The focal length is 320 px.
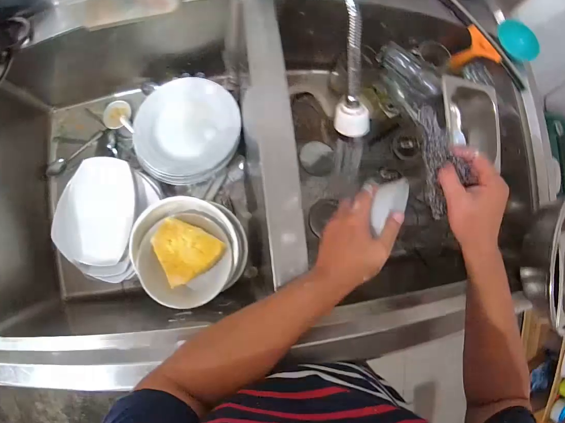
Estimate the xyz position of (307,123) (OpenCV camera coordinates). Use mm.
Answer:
(55, -196, 680)

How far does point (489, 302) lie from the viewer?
1.008ft

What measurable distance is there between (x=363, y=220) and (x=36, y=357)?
0.508 meters

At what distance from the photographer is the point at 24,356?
1.020 ft

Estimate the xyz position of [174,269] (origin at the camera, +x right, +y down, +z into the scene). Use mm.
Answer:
(-171, 89, 473)

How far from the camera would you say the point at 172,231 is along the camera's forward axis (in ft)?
1.555

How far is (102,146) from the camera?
0.650 m

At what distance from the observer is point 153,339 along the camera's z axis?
392mm

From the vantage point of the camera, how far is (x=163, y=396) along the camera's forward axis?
27.8cm

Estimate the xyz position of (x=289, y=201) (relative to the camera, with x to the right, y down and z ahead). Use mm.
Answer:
(9, -13, 417)

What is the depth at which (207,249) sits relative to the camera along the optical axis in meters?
0.477

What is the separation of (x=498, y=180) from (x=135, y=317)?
28.29 inches

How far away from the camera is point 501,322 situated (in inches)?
11.74

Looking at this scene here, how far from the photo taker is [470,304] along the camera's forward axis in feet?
1.114
